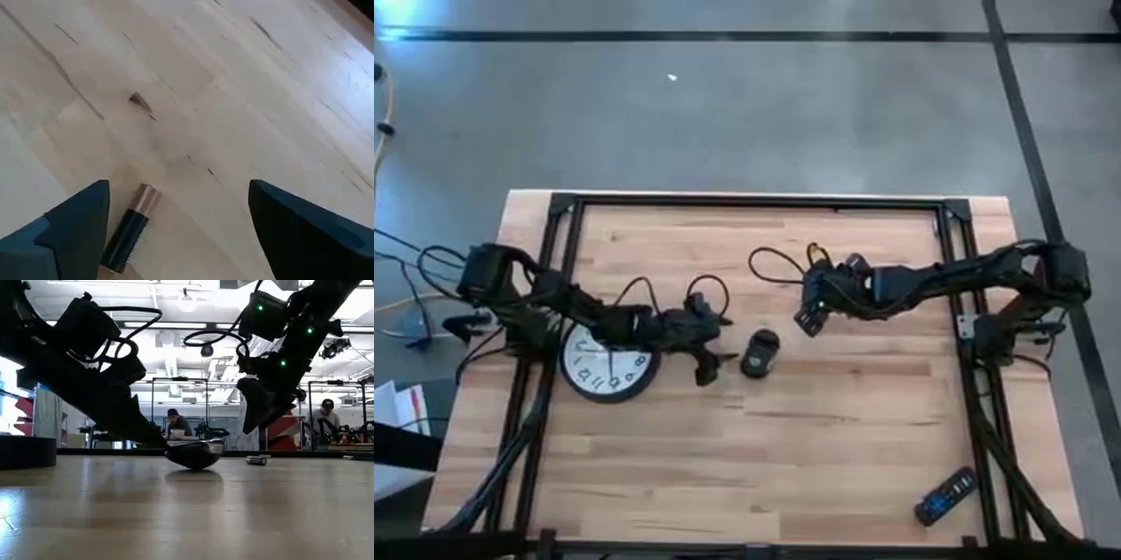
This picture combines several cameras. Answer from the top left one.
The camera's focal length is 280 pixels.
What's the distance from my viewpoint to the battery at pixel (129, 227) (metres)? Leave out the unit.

0.156

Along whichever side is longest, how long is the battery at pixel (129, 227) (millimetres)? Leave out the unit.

50

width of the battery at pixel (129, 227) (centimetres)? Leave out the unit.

1.3

